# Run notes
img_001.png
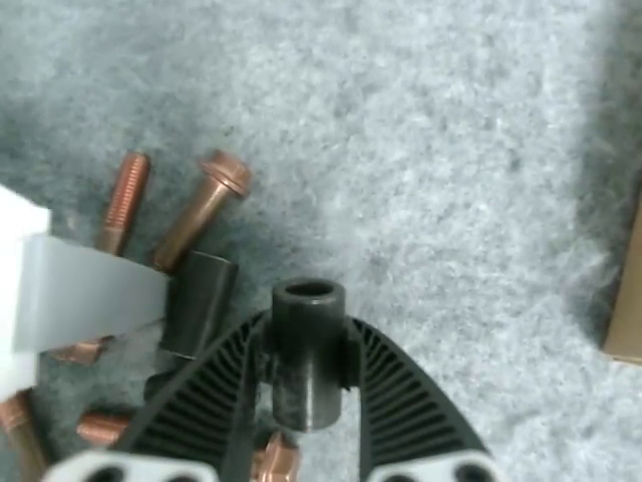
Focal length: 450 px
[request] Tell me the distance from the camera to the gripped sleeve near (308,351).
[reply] Approx. 11.3 cm.
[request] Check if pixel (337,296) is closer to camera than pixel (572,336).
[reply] Yep.
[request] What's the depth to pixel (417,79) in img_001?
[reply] Approx. 16.9 cm.
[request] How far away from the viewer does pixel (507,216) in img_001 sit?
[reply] Approx. 15.8 cm.
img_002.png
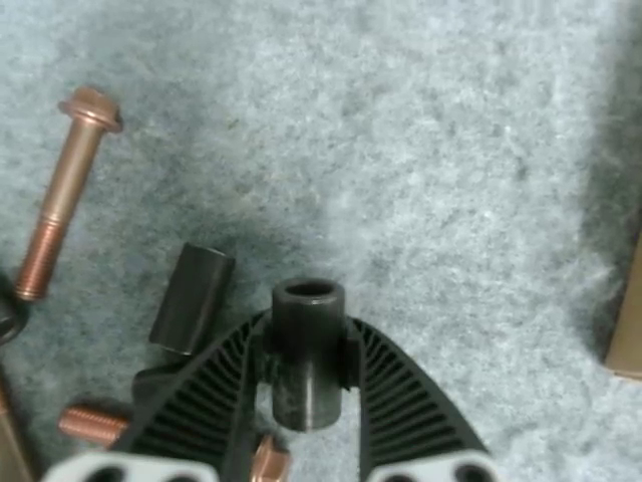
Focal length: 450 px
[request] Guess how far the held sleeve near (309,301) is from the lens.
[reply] Approx. 11.2 cm.
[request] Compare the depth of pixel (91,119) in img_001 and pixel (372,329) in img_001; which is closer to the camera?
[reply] Pixel (372,329) in img_001.
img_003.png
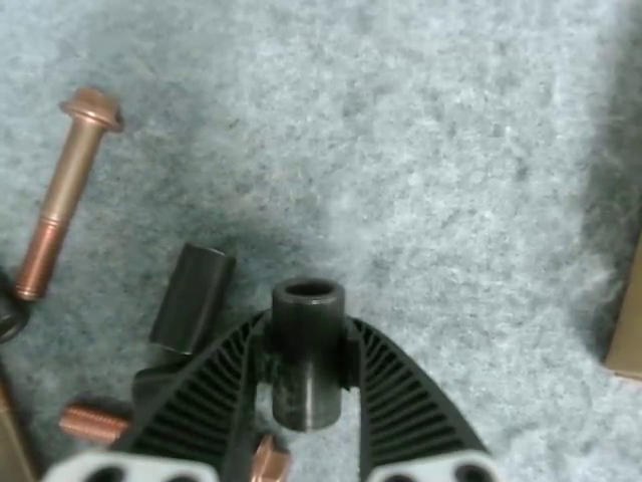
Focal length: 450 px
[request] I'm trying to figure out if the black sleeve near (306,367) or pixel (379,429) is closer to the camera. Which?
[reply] Pixel (379,429).
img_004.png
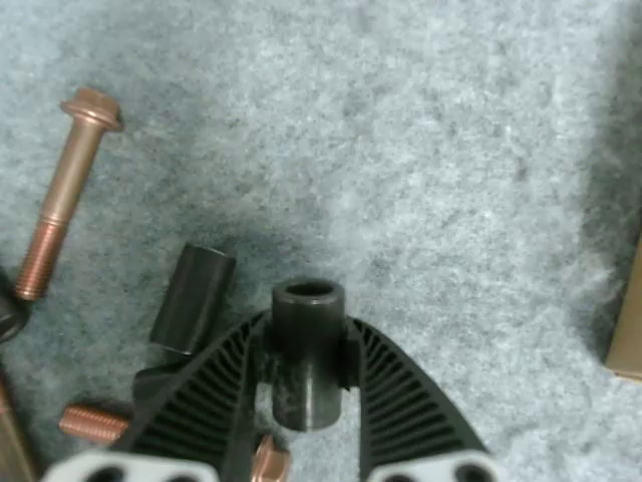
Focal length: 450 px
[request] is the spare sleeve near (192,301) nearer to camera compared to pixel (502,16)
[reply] Yep.
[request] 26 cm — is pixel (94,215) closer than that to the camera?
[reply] Yep.
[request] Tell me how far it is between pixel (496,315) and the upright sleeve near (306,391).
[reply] Approx. 7.2 cm.
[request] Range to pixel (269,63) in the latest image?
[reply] Approx. 16.9 cm.
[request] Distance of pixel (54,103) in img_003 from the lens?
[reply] Approx. 16.7 cm.
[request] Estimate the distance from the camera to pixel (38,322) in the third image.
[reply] Approx. 15.0 cm.
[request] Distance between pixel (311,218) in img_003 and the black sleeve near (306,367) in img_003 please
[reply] Approx. 5.8 cm.
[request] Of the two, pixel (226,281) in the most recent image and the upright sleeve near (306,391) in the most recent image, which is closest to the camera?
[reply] The upright sleeve near (306,391) in the most recent image.
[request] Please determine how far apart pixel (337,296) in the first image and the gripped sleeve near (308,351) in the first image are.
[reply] Approx. 1.5 cm.
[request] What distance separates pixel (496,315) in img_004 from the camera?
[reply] Approx. 15.0 cm.
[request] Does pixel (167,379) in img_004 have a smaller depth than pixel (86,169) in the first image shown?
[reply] Yep.
